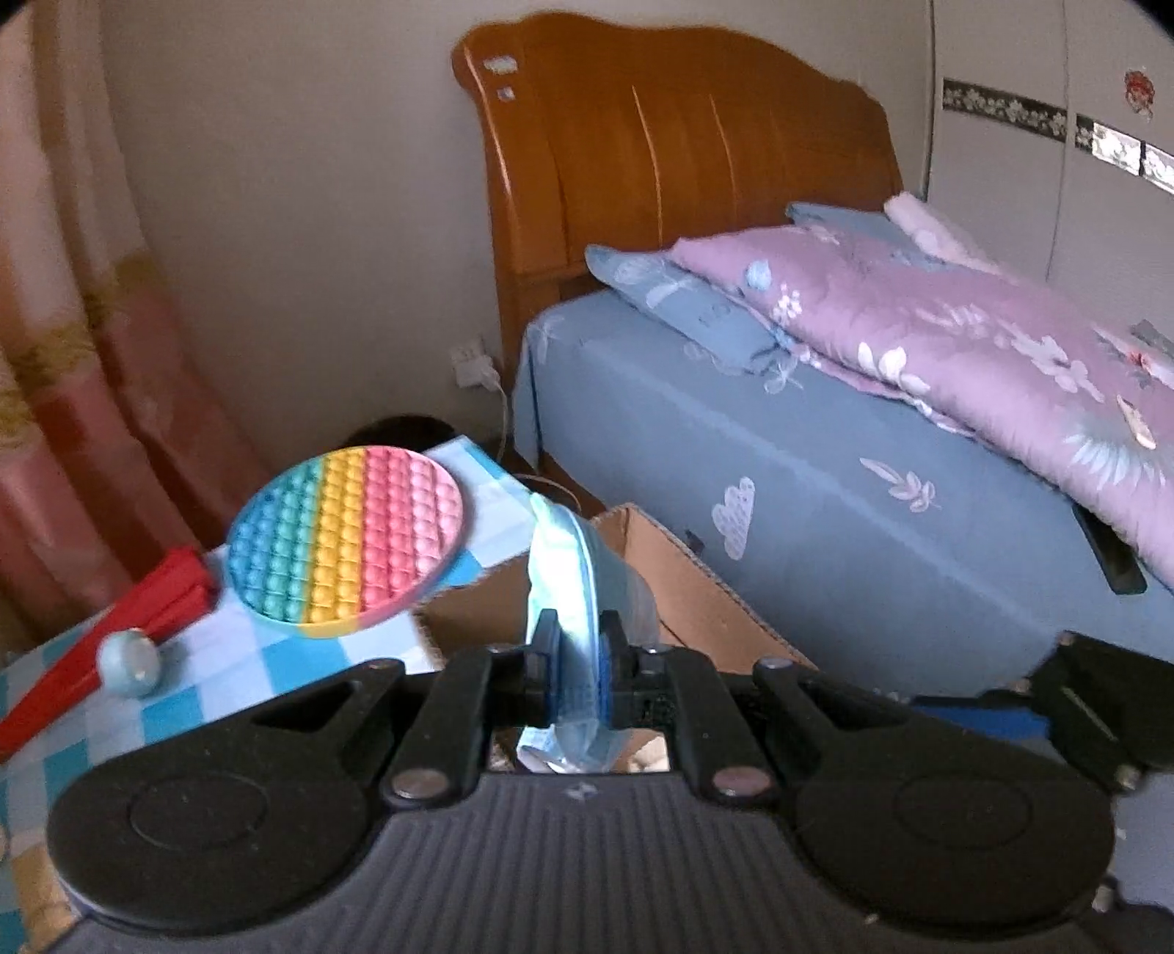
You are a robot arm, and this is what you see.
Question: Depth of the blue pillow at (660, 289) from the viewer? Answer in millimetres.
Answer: roughly 909 mm

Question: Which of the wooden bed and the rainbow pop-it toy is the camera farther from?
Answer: the wooden bed

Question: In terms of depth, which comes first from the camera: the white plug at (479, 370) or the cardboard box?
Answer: the cardboard box

